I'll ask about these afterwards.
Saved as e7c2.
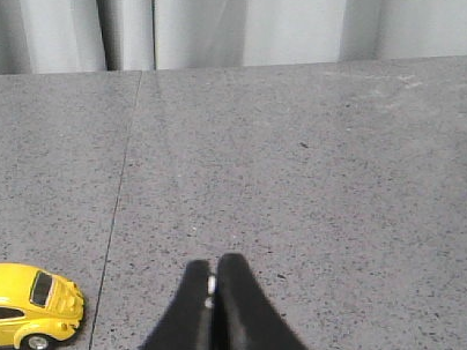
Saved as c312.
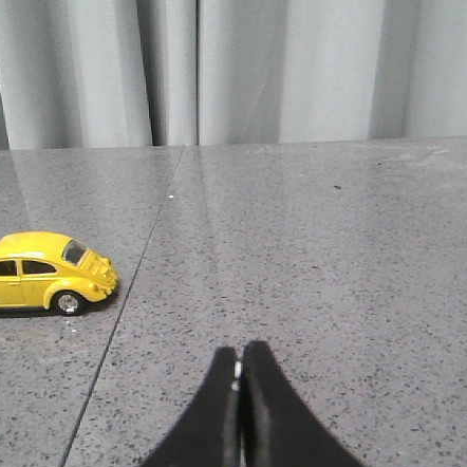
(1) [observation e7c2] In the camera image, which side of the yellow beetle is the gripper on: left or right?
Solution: right
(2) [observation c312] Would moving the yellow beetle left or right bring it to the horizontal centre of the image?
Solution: right
